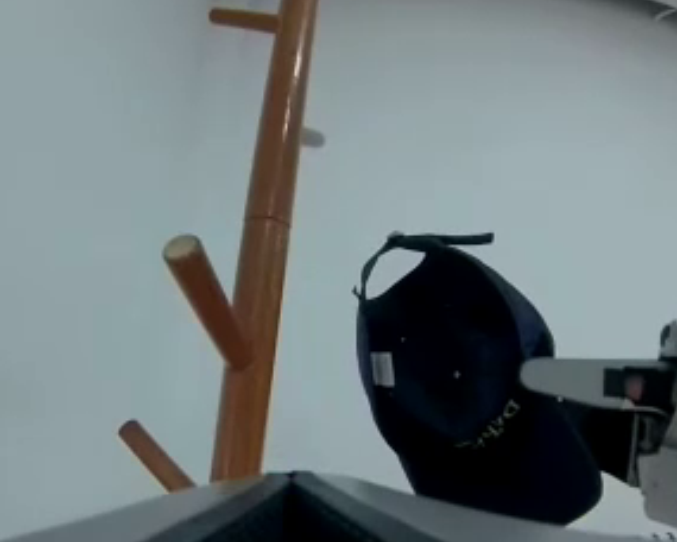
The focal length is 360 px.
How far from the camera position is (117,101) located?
76.7cm

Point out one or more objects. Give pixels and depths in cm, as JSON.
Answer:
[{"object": "stand", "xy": [269, 219], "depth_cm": 22.4}, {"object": "cap", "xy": [473, 386], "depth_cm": 28.7}]

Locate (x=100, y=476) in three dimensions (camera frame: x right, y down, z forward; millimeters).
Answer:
(-597, 525, 700)

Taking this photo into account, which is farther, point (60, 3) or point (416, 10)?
point (416, 10)

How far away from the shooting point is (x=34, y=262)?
55.5 centimetres

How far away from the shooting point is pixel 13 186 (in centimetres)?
49.9

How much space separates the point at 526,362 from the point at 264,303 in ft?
0.668

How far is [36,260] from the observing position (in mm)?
561

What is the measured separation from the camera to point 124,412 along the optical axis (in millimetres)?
811

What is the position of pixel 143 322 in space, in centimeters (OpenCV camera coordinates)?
(-54.9, 14.0, 90.9)

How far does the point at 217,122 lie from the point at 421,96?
2.212 ft

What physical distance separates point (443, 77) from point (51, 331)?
132.4 centimetres

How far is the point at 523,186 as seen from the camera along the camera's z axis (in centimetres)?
103.2

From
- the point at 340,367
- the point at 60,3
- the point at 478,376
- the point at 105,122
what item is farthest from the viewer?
the point at 340,367

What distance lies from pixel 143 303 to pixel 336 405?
0.615 m

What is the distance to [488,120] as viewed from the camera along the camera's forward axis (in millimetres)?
1081

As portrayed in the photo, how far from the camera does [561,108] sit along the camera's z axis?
1.077 m

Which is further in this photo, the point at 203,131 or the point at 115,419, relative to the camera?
the point at 203,131
